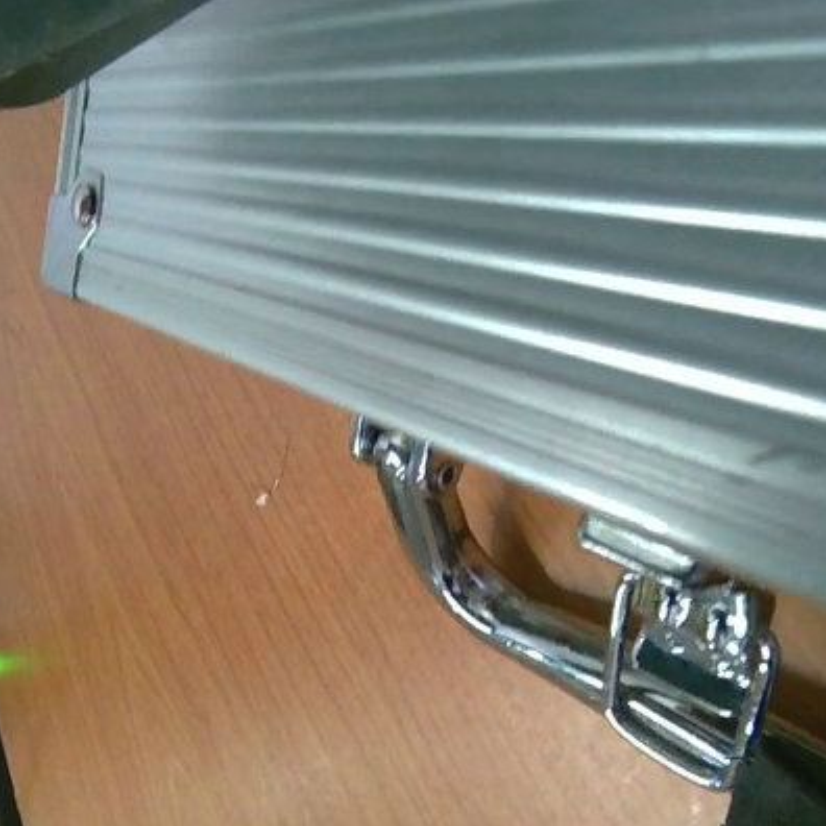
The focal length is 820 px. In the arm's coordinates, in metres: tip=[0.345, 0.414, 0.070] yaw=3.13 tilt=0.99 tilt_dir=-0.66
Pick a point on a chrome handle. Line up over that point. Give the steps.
Chrome handle: at (683, 683)
Going straight down, the gripper lands at: (601, 730)
Gap right in the image ≈ 0.025 m
Gap up in the image ≈ 0.012 m
Image right, in the arm's axes = (cos(yaw), sin(yaw)) = (cos(3.13), sin(3.13)) = (-1.000, 0.012)
Image up, in the arm's axes = (-sin(yaw), cos(yaw)) = (-0.012, -1.000)
Move = gap right × image right + gap up × image up = 0.025 × (-1.000, 0.012) + 0.012 × (-0.012, -1.000) = (-0.025, -0.012) m
New position = tip + move = (0.345, 0.414) + (-0.025, -0.012) = (0.320, 0.402) m
Distance to move = √((-0.025)² + (-0.012)²) = 0.028 m
Lined up to begin with (within 0.02 m)? 0.028 ≥ 0.02, so no
